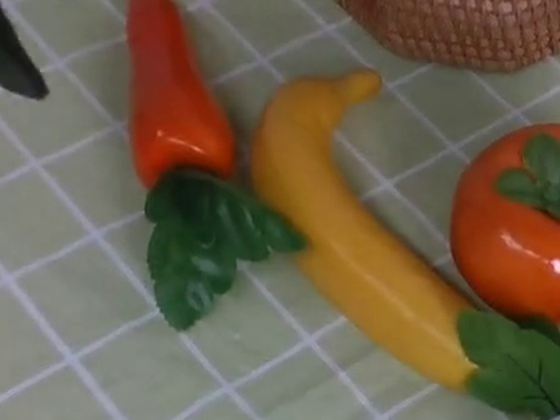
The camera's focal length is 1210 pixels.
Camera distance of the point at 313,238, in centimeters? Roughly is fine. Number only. 50
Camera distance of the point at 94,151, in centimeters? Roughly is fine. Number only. 57
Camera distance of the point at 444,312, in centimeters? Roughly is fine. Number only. 47
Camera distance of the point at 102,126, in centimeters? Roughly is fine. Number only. 58
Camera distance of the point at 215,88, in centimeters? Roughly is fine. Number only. 60
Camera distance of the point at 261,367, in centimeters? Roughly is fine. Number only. 49
